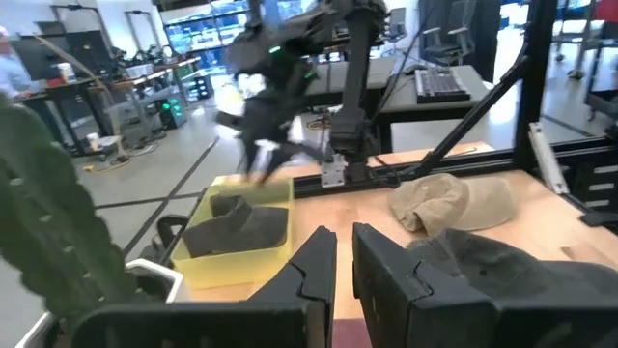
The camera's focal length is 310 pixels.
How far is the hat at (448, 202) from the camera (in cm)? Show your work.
True size ≈ 21.2 cm
Edges: (392, 210), (511, 195)
Size in pixels = √((511 − 392)² + (210 − 195)²) = 120 px
Distance = focal length × true size / size in pixels = 310 × 21.2 / 120 = 54.8 cm
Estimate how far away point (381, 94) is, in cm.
109.8
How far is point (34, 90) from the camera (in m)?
3.48
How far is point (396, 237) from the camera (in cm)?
55.0
